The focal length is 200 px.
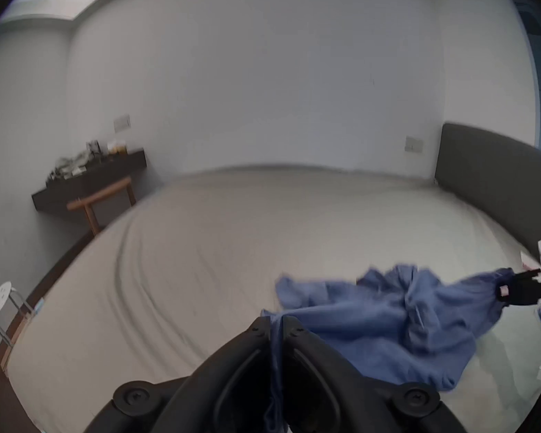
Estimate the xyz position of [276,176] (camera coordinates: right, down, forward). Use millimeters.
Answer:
(33, -234, 1127)

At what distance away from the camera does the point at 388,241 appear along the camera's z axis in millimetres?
520

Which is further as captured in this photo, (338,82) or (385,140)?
(385,140)

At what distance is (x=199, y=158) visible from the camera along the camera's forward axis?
1290 millimetres

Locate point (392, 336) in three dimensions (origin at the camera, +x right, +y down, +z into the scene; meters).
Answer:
(0.194, 0.187, 0.230)

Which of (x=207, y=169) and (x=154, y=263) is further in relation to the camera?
(x=207, y=169)

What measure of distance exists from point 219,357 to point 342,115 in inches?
54.42

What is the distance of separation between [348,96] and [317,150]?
437 millimetres

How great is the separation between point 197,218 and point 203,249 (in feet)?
0.696

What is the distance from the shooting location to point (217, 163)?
130.7 cm

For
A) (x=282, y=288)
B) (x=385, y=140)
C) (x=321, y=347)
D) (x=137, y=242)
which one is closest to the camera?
(x=321, y=347)

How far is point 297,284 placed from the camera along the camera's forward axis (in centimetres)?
38.5

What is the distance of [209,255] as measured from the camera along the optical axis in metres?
0.493

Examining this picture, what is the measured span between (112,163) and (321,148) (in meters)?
1.349

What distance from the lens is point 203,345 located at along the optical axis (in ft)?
0.883

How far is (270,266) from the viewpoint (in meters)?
0.452

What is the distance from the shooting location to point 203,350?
0.261 meters
